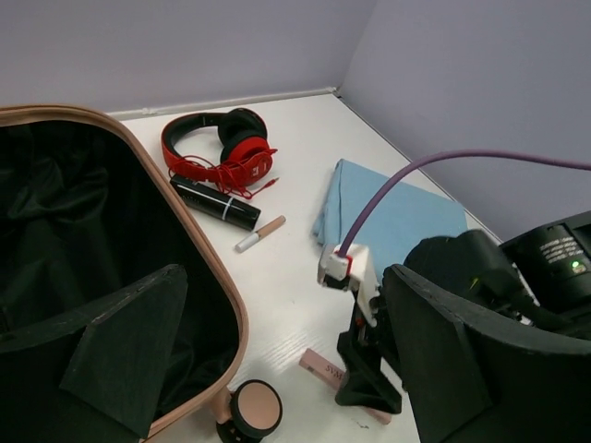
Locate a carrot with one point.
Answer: I can't answer that: there isn't a carrot in the photo.
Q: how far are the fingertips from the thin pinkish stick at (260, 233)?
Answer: 0.414 meters in a straight line.
